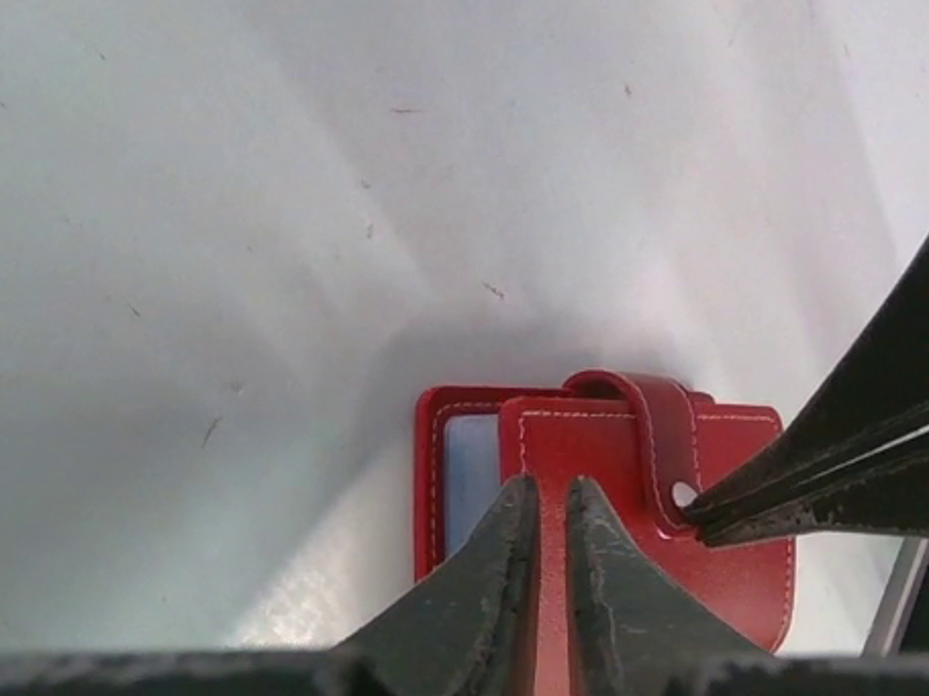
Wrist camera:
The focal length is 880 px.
Query: Please say if the wallet is on the left or right of the tool.
Result: Right
Query: How far ahead of the fingertips, along the approach axis, is the wallet?
Result: Roughly 27mm
